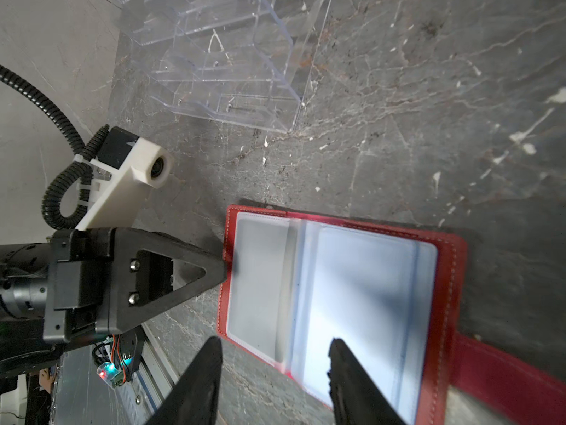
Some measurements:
what is distance of the sleeve located at (362,287) to the camera
Measure in centimetres. Reply in plain English.

The estimated depth of the sleeve located at (362,287) from the camera is 13.0 cm.

How far does the surface at (111,373) sit from the sleeve located at (362,287) (centimetres)? Reply in plain English.

Straight-line distance, the sleeve located at (362,287) to the surface at (111,373): 36.7 cm.

From the camera, how far is the surface at (458,107) (centimetres)? Reply in plain English.

The range from the camera to the surface at (458,107) is 11.5 cm.

